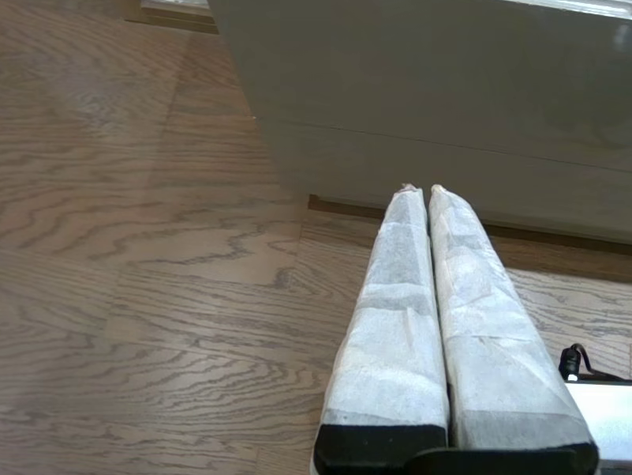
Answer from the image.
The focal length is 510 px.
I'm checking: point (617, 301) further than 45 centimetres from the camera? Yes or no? Yes.
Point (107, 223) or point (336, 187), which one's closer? point (336, 187)
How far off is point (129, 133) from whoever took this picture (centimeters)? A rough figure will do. 106
